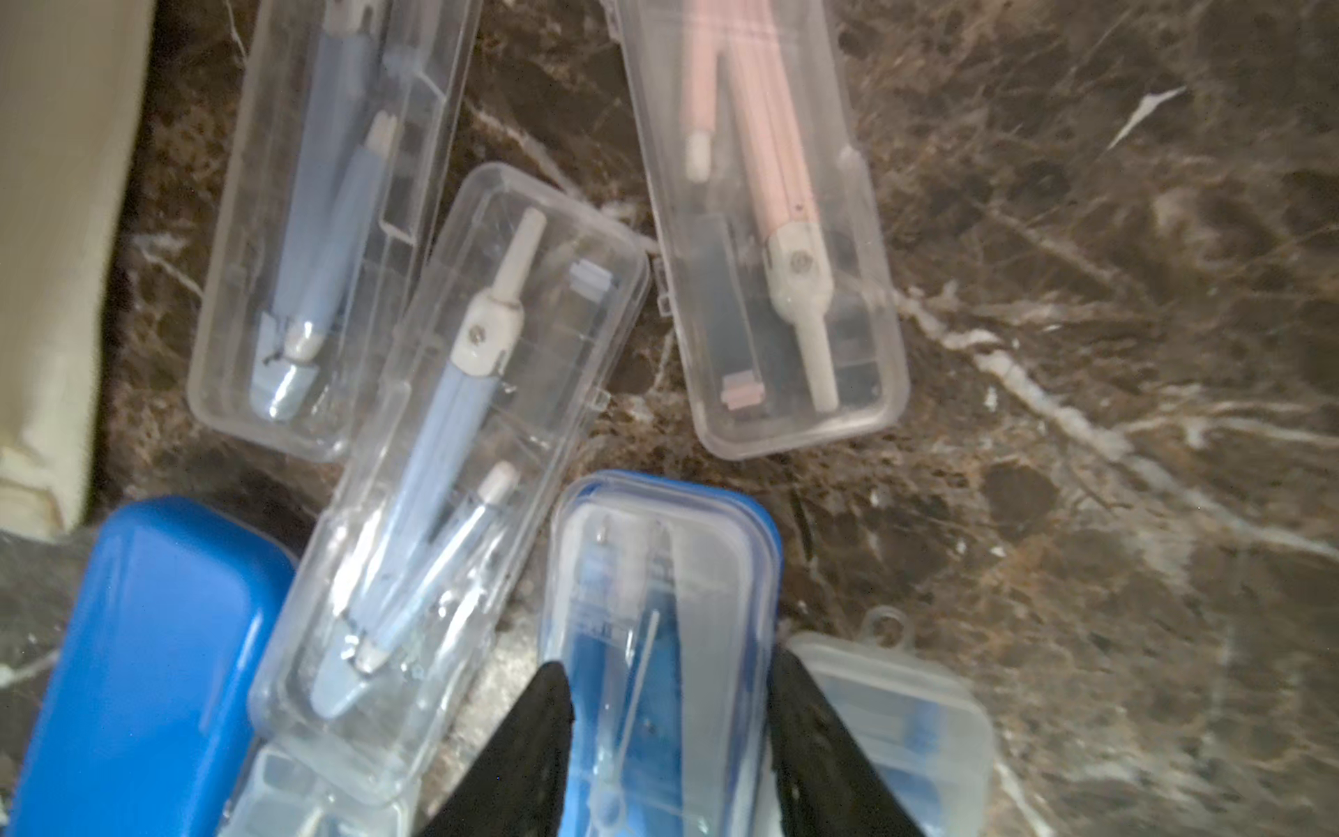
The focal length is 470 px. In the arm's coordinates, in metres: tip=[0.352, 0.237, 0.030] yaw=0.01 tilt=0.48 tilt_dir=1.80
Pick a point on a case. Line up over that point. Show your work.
Case: pixel (356, 68)
Where the gripper would land: (679, 635)
Offset right in the image ~ -0.077 m
Offset up in the image ~ 0.128 m
Image right, in the arm's axes = (cos(yaw), sin(yaw)) = (cos(0.01), sin(0.01)) = (1.000, 0.010)
Image up, in the arm's axes = (-sin(yaw), cos(yaw)) = (-0.010, 1.000)
Move = offset right * image right + offset up * image up = -0.077 * (1.000, 0.010) + 0.128 * (-0.010, 1.000) = (-0.078, 0.127) m
Target = tip + move = (0.352, 0.237) + (-0.078, 0.127) = (0.274, 0.364) m
Distance to move = sqrt((-0.078)**2 + 0.127**2) = 0.149 m
Lined up already (within 0.02 m)? 0.149 >= 0.02, so no
